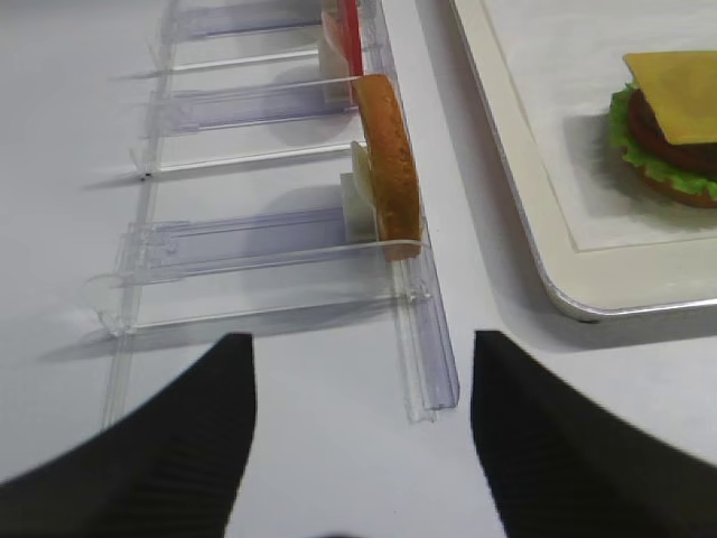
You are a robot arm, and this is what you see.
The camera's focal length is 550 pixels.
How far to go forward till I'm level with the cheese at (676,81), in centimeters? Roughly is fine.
about 24 centimeters
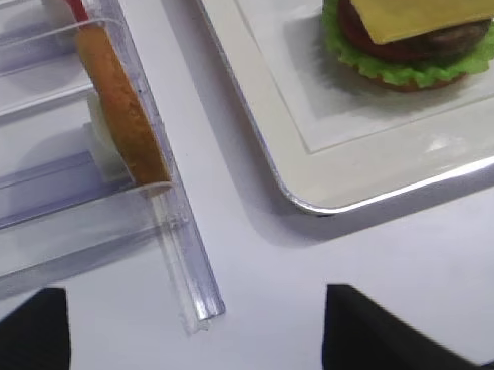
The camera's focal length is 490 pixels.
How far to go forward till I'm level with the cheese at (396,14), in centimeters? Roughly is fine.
about 22 centimeters
